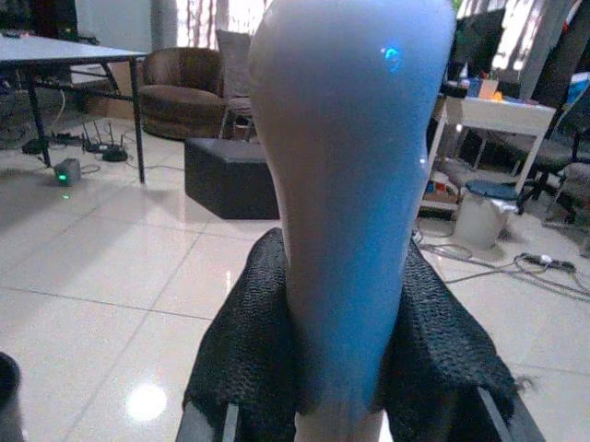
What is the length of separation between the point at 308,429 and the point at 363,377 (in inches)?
0.77

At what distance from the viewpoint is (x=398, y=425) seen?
0.217 ft

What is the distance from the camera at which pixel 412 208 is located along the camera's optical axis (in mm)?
57

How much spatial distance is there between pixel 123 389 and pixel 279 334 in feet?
3.223

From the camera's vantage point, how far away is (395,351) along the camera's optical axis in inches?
2.59

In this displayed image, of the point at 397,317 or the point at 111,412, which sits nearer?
the point at 397,317

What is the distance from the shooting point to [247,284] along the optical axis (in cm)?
6.9

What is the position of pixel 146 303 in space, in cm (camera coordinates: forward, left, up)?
(113.1, 45.6, -24.7)

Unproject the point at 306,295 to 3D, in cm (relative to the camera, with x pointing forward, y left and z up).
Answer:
(5.8, -0.1, -1.1)

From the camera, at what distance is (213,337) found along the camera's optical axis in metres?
0.062

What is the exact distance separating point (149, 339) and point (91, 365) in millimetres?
144

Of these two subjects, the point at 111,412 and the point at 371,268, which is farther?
the point at 111,412

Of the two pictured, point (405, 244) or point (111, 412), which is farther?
point (111, 412)

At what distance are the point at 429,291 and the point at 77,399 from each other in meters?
1.007

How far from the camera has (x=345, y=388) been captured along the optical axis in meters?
0.065

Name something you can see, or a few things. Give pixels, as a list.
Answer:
- broom handle (350, 183)

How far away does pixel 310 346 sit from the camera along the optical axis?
0.062 m

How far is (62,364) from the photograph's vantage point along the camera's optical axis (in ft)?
3.000
